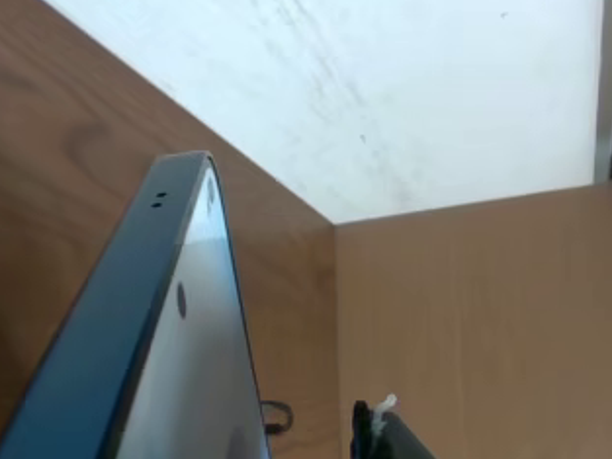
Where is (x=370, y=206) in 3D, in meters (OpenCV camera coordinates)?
(0.088, -0.033, 0.882)

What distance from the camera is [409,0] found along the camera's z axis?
1.474 ft

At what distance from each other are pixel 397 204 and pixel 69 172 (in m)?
0.528

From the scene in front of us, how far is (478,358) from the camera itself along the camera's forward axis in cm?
81.0

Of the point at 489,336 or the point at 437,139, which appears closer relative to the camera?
the point at 437,139

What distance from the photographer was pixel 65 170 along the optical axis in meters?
0.430

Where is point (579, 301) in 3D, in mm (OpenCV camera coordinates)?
(329, 87, 778)

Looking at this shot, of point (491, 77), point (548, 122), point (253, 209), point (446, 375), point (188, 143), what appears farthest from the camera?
point (446, 375)

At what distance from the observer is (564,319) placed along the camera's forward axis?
77.9 cm

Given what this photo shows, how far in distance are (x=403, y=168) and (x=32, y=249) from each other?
1.530ft

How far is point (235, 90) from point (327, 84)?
82 mm

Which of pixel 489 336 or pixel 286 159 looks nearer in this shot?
pixel 286 159

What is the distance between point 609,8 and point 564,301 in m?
0.407

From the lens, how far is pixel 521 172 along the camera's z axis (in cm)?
77.5

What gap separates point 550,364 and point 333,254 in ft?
1.070

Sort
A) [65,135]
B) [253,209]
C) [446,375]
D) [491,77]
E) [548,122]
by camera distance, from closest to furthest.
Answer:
1. [65,135]
2. [491,77]
3. [548,122]
4. [253,209]
5. [446,375]

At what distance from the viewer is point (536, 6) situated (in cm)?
46.1

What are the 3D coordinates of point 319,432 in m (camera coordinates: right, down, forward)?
(0.016, 0.253, 0.795)

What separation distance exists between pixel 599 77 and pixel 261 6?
12.49 inches

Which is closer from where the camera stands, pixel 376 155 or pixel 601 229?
pixel 376 155

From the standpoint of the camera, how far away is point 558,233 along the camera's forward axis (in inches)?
31.90

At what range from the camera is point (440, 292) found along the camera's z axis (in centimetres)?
85.4

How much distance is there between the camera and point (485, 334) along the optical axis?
0.813 m
